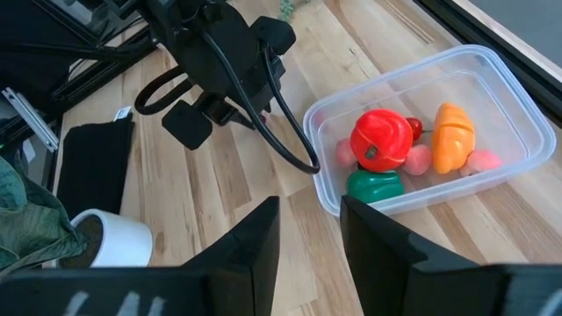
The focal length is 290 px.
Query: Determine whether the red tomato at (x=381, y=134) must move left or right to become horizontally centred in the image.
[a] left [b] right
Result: a
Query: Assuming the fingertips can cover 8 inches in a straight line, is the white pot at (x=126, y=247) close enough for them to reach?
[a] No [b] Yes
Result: a
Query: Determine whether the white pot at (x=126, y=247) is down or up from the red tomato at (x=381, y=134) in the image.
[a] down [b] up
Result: a
